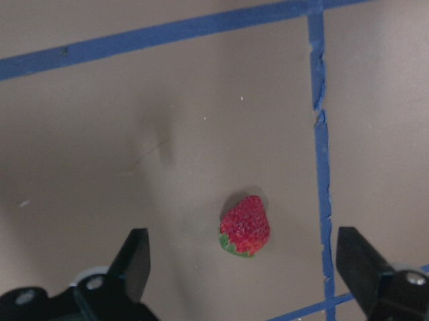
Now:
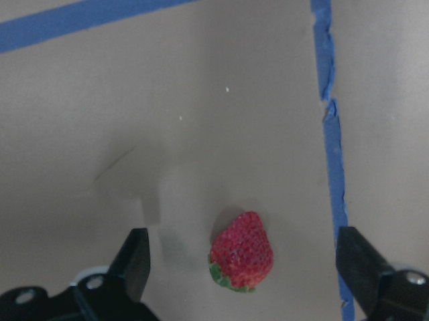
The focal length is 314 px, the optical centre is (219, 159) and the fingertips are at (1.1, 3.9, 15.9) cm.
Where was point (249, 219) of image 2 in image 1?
[253, 201]
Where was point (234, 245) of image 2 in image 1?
[240, 219]
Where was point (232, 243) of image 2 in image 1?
[239, 218]
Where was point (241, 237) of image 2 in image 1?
[245, 214]
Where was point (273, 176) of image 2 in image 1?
[273, 168]
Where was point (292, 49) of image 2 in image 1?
[293, 70]
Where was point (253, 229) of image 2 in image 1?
[255, 208]
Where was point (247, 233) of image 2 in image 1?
[250, 211]
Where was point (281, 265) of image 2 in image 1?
[276, 240]
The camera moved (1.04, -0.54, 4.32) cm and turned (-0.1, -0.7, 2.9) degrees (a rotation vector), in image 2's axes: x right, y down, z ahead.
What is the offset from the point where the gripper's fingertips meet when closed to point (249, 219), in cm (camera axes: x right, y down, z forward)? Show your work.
In image 1: (253, 201)
Lens distortion: small
With the camera's turn undone = (253, 201) rotated by (0.1, 0.7, -2.9) degrees = (259, 199)
Shift in y = 199 - 219 = -20 px
Pixels from centre = 199 - 159 = 40 px
Depth = (focal length * move down - pixels from centre * move ahead) / shift = (314 * (-0.54) - 40 * 4.32) / (-20) = (-169.56 - 172.8) / (-20) = -342.36 / (-20) = 17.1 cm
Right of the camera = (x - centre x) * depth / focal length = (249 - 219) * 17.1 / 314 = 1.6 cm
Down from the camera = (y - centre y) * depth / focal length = (219 - 159) * 17.1 / 314 = 3.3 cm
Offset = (right, down, depth) - fingertips = (1.6, 3.3, 17.1) - (1.1, 3.9, 15.9) = (0.5, -0.6, 1.2) cm
Would the fingertips close on that exact spot? maybe
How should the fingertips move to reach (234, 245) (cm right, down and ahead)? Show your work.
In image 1: (240, 219)
Lens distortion: small
With the camera's turn undone = (240, 219) rotated by (0.1, 0.7, -2.9) degrees = (247, 217)
Shift in y = 217 - 245 = -28 px
Pixels from centre = 217 - 159 = 58 px
Depth = (focal length * move down - pixels from centre * move ahead) / shift = (314 * (-0.54) - 58 * 4.32) / (-28) = (-169.56 - 250.56) / (-28) = -420.12 / (-28) = 15.0 cm
Right of the camera = (x - centre x) * depth / focal length = (234 - 219) * 15.0 / 314 = 0.7 cm
Down from the camera = (y - centre y) * depth / focal length = (245 - 159) * 15.0 / 314 = 4.1 cm
Offset = (right, down, depth) - fingertips = (0.7, 4.1, 15.0) - (1.1, 3.9, 15.9) = (-0.4, 0.2, -0.9) cm
Would the fingertips close on that exact spot? yes
